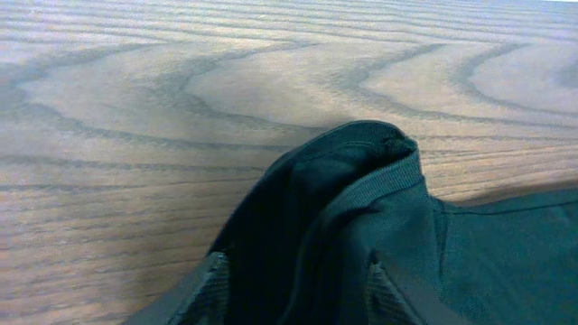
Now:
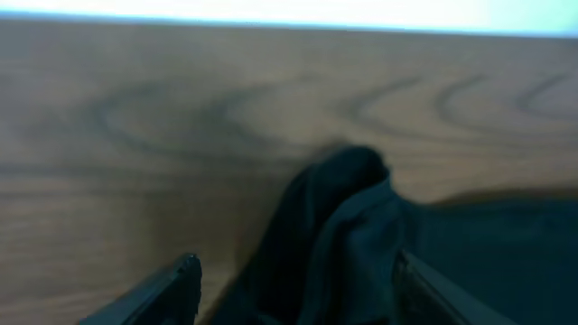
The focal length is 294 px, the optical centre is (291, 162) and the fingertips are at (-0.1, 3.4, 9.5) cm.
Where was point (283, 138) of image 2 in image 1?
[263, 117]
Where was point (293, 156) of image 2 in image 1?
[275, 139]
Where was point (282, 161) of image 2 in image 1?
[264, 144]
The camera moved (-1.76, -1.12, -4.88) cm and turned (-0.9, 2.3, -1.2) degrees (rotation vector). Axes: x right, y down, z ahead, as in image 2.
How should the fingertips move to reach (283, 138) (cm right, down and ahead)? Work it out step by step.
Same point in image 1: (263, 117)
Lens distortion: small
Without the rotation = (263, 117) rotated by (0.9, -2.3, 1.2) degrees = (252, 111)
Shift in x = 252 - 283 = -31 px
Pixels from centre = 252 - 291 = -39 px
Depth = (focal length * move right - pixels from centre * move ahead) / shift = (294 * (-1.76) - (-39) * (-4.88)) / (-31) = (-517.44 - 190.32) / (-31) = -707.76 / (-31) = 22.8 cm
Right of the camera = (x - centre x) * depth / focal length = (283 - 291) * 22.8 / 294 = -0.6 cm
Down from the camera = (y - centre y) * depth / focal length = (138 - 162) * 22.8 / 294 = -1.9 cm
Offset = (right, down, depth) - fingertips = (-0.6, -1.9, 22.8) - (-0.1, 3.4, 9.5) = (-0.5, -5.3, 13.3) cm
Would closing now pinch that exact spot? no
